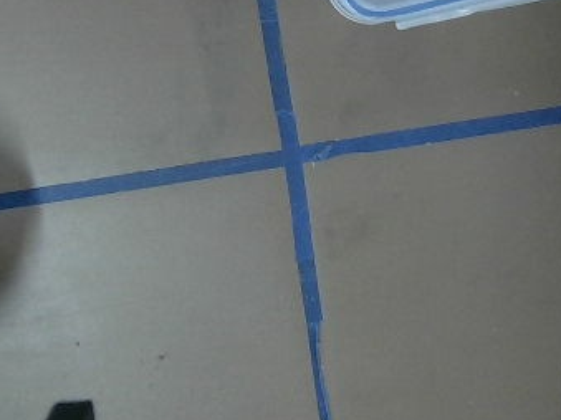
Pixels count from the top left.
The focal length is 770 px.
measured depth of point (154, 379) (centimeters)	47.4
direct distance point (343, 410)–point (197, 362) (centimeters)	9.4
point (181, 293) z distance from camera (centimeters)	45.7
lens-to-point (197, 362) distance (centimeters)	47.1
